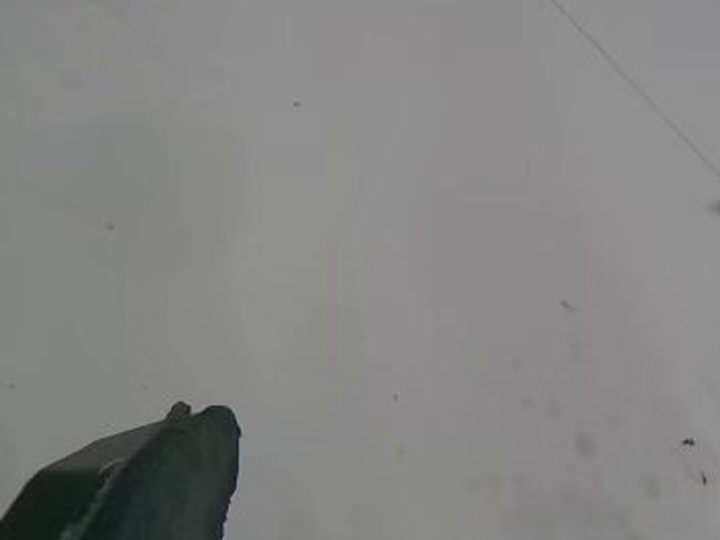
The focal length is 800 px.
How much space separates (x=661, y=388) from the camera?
9.25 inches

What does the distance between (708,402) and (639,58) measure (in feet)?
0.488

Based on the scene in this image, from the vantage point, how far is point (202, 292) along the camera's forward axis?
7.33 inches

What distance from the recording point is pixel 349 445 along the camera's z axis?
0.183m

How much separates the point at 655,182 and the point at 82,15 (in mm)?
191

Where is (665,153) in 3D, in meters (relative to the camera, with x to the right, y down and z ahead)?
(0.115, -0.044, 0.295)

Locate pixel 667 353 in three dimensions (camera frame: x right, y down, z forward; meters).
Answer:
(0.097, 0.026, 0.243)

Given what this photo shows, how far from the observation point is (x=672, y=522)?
21.1cm

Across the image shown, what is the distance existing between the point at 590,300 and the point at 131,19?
14.9 cm

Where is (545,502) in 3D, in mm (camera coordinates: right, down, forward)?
(47, 60, 199)

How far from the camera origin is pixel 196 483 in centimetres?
8.8

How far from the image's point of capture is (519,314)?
0.225 meters

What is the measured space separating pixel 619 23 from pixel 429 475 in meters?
0.220

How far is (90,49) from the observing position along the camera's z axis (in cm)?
20.9

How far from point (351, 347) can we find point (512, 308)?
0.179ft

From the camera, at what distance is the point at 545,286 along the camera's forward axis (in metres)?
0.235

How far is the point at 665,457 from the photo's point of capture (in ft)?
0.729
